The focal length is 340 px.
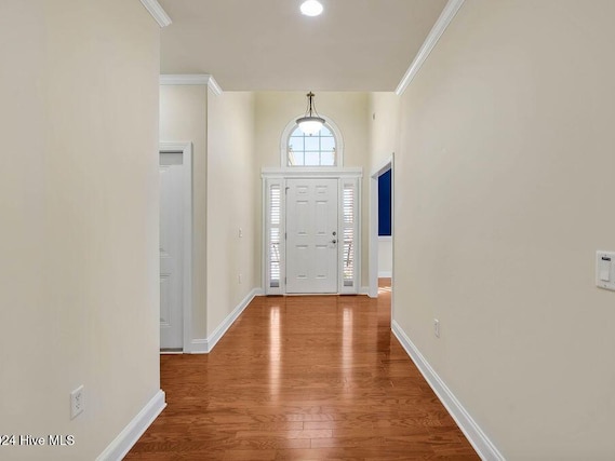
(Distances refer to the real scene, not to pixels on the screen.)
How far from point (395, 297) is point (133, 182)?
2.84 m

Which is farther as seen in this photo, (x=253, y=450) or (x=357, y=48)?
(x=357, y=48)

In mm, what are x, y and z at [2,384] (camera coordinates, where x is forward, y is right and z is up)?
(1147, -989, -503)

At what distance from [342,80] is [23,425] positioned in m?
3.24

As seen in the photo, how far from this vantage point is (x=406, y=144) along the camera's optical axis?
328 centimetres

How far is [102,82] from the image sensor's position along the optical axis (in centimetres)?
168

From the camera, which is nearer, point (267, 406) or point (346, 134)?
point (267, 406)

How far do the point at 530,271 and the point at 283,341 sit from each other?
2.63 m

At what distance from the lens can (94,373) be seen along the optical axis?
162 centimetres

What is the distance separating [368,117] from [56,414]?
5367 mm

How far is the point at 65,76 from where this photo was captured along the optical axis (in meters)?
1.43

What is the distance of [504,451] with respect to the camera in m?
1.54

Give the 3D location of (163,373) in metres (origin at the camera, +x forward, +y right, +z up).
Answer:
(2.80, -1.16, -1.15)

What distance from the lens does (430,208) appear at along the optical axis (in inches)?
103

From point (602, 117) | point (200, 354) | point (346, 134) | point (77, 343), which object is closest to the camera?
point (602, 117)

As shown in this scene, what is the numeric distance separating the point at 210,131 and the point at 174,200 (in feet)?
2.40

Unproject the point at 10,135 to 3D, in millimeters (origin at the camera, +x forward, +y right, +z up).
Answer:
(1166, -980, 314)

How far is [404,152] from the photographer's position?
335 centimetres

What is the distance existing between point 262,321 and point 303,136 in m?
3.21

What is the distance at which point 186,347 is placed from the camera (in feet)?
10.5

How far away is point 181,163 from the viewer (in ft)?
10.5

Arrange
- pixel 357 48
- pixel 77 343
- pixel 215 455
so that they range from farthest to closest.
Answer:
pixel 357 48 → pixel 215 455 → pixel 77 343

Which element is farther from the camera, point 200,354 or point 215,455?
point 200,354
